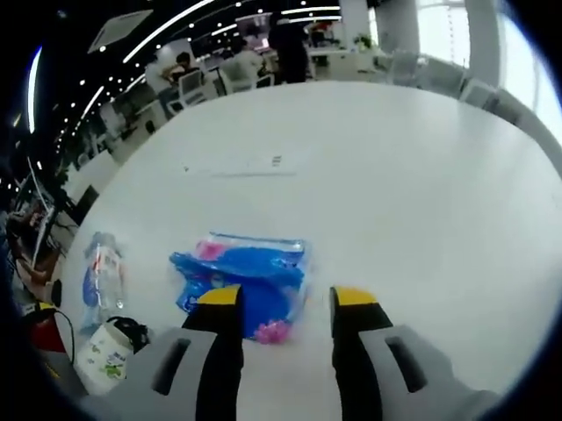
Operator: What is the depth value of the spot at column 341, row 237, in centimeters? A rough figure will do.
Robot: 19 cm
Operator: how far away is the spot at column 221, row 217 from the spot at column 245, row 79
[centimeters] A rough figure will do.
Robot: 233 cm
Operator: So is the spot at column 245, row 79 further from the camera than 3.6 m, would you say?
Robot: nope
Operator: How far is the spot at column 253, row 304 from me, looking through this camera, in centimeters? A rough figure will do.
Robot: 14 cm
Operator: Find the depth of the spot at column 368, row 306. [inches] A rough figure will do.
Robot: 3 in
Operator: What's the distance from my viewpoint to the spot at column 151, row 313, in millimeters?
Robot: 160 mm
